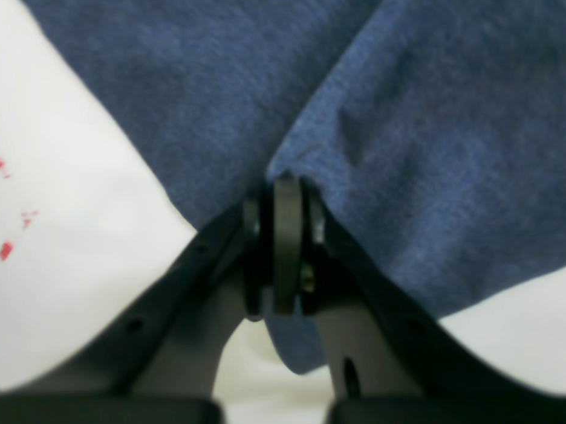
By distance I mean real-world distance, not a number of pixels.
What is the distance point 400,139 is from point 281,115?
43mm

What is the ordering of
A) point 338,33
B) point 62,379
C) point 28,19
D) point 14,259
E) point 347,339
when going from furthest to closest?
point 14,259 → point 28,19 → point 338,33 → point 347,339 → point 62,379

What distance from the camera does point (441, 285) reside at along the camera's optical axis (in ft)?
0.373

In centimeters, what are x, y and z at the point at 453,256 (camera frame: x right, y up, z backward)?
(5.8, -1.5, -11.1)

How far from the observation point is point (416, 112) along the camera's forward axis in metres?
0.107

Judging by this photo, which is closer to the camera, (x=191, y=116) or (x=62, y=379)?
(x=62, y=379)

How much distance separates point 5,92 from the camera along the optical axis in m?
0.189

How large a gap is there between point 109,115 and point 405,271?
145mm

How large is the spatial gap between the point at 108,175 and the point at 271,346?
126mm

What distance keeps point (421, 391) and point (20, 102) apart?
23.8 cm

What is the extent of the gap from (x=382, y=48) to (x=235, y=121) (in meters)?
0.057

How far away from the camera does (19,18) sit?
0.166 m

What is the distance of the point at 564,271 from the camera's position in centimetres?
11.1

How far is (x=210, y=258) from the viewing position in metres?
0.079

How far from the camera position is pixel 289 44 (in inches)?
4.52

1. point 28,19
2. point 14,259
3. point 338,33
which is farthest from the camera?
point 14,259

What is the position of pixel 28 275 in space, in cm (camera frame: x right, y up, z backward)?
(-19.3, -4.8, -24.3)

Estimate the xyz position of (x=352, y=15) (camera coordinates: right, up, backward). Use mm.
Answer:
(22, 64, -107)

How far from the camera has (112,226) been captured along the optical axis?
18.7 centimetres

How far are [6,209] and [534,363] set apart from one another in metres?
0.314

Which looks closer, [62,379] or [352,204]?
[62,379]

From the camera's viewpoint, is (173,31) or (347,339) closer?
(347,339)

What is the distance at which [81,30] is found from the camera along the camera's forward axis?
15.3 centimetres
